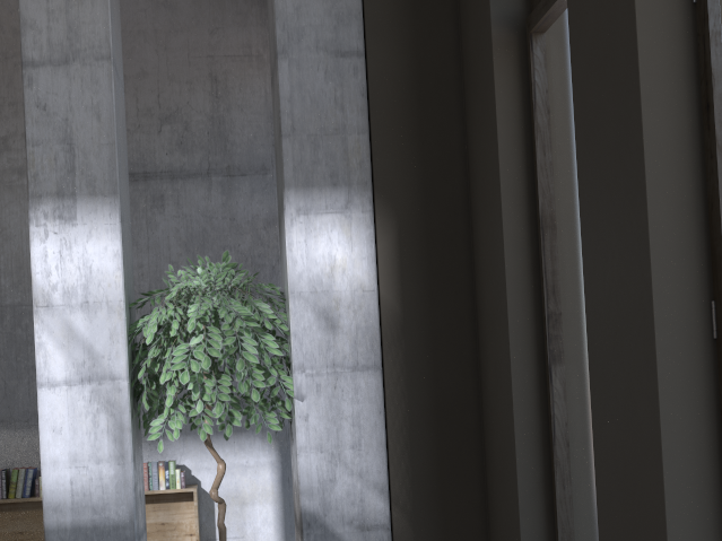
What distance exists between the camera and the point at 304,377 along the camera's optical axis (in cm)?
445

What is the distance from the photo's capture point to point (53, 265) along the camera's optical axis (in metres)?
4.37

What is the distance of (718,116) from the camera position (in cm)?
275

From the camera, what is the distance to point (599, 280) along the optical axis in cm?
311

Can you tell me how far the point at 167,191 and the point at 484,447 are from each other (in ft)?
13.8

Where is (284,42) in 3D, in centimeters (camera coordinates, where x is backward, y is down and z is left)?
(-462, -103, 35)

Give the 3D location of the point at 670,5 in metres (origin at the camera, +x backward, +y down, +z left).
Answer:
(-2.84, -0.71, -0.84)

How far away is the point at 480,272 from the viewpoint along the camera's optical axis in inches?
177

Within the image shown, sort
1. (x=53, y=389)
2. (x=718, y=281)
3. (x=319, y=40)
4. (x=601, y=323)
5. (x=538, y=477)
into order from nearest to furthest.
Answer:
(x=718, y=281) → (x=601, y=323) → (x=538, y=477) → (x=53, y=389) → (x=319, y=40)

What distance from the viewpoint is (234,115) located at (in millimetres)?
8015

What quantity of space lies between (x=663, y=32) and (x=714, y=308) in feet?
2.51

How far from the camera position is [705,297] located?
2.76 m

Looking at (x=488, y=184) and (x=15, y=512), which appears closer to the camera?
(x=488, y=184)

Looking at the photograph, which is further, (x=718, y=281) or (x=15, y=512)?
(x=15, y=512)

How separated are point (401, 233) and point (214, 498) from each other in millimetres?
1509

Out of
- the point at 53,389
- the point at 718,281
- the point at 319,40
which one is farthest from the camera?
the point at 319,40

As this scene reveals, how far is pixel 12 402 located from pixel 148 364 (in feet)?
11.7

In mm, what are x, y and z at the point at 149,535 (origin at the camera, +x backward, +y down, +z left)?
(-7526, 2077, 1653)

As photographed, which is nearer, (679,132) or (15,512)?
(679,132)

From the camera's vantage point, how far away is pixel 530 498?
4017 mm

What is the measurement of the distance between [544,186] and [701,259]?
1.38 metres

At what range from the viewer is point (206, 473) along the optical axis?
7.65 metres

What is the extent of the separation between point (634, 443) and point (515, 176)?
1571 millimetres
